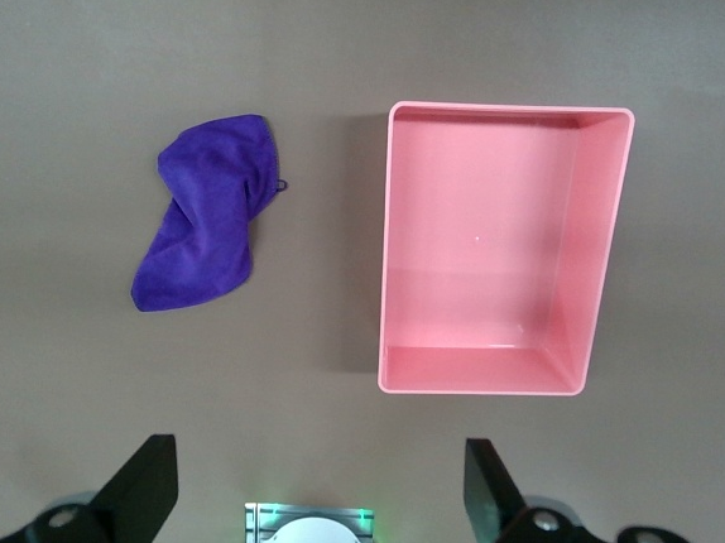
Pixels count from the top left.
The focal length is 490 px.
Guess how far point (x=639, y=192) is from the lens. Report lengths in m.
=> It's about 0.598 metres away.
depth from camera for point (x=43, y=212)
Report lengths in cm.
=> About 59.9 centimetres from the camera.
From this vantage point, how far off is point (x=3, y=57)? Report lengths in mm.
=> 542 millimetres from the camera.
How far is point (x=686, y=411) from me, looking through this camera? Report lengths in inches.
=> I'd say 27.5 inches.
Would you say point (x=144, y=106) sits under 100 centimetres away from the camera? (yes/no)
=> yes
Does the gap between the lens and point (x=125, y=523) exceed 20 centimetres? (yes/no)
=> no
